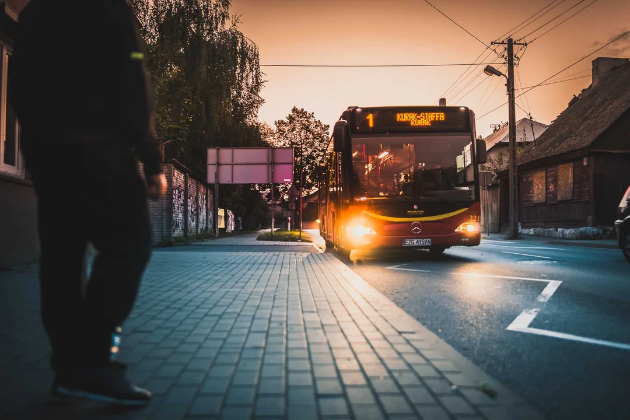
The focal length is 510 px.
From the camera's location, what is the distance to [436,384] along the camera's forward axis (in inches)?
105

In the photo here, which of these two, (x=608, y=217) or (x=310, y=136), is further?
(x=310, y=136)

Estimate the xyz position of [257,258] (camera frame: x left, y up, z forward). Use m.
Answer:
(1.30, -1.08, 11.39)

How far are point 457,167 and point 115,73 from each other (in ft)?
31.2

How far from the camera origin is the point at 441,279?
308 inches

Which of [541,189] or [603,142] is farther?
[541,189]

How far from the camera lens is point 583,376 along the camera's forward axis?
308 cm

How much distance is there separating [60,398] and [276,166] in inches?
856

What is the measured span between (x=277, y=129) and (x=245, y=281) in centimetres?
5025

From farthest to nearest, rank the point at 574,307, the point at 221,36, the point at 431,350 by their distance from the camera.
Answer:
1. the point at 221,36
2. the point at 574,307
3. the point at 431,350

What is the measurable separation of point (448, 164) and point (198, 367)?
29.2 feet

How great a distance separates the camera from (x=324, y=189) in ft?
54.4

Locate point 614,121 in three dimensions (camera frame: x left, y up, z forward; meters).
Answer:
(-14.05, 4.17, 23.70)

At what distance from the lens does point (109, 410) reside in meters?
2.26

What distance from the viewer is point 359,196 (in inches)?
420

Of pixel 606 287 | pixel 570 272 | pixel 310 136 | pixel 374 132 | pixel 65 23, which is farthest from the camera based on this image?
pixel 310 136

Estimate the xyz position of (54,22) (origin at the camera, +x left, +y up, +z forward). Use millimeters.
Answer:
(1140, 821, 2211)

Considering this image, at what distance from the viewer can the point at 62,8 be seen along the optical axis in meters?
2.21

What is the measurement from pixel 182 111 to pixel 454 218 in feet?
39.0

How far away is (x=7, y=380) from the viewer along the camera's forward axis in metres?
2.61

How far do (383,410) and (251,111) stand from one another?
23.3 meters

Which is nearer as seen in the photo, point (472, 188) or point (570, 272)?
point (570, 272)

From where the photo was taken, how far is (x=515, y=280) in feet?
25.0
